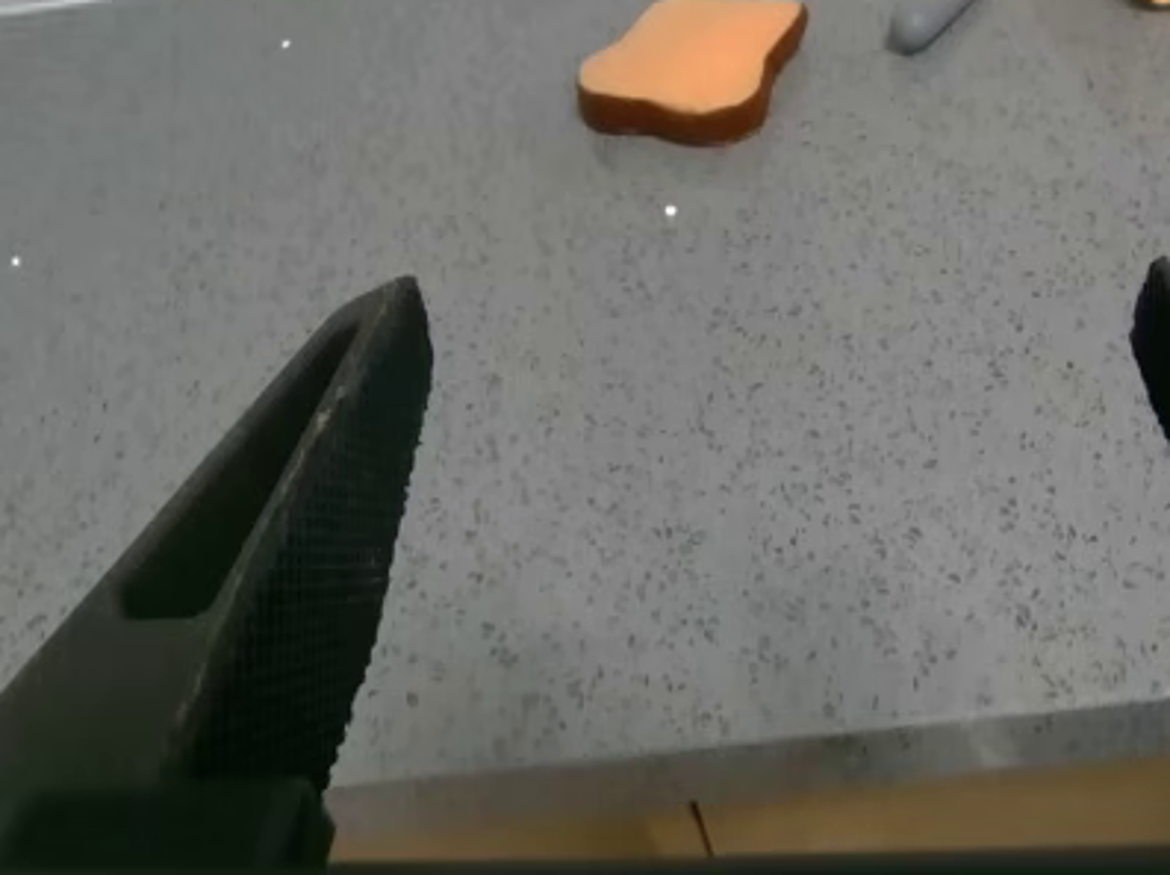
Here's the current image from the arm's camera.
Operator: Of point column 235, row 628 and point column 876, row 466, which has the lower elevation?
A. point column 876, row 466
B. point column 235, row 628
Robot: A
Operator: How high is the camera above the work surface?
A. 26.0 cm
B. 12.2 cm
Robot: A
